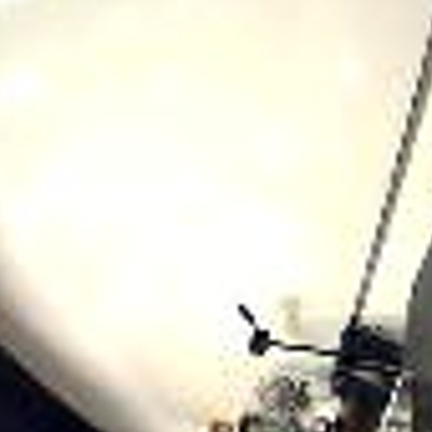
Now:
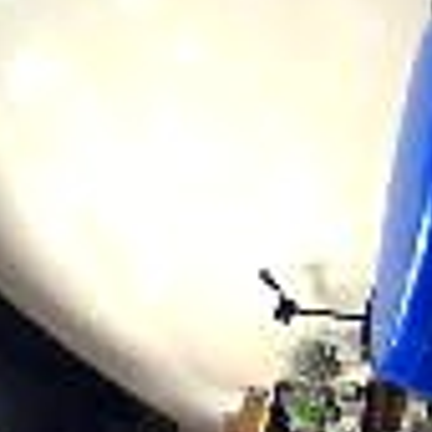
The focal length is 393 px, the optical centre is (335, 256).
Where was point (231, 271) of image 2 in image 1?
[201, 300]
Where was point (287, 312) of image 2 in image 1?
[262, 343]
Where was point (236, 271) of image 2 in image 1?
[206, 301]
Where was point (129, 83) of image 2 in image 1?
[121, 109]
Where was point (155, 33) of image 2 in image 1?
[153, 62]
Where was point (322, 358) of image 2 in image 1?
[292, 393]
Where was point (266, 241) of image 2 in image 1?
[243, 273]
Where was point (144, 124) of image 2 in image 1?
[132, 150]
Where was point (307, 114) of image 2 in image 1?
[294, 152]
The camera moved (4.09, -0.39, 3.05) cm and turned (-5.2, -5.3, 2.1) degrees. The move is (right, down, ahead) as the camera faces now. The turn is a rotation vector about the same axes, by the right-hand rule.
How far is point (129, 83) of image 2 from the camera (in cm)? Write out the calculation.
Same point in image 1: (121, 109)
Lens distortion: too large to triangulate
Estimated depth ~ 86.3 cm
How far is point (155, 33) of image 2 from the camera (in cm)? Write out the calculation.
Same point in image 1: (153, 62)
Lens distortion: too large to triangulate
Estimated depth ~ 74.4 cm
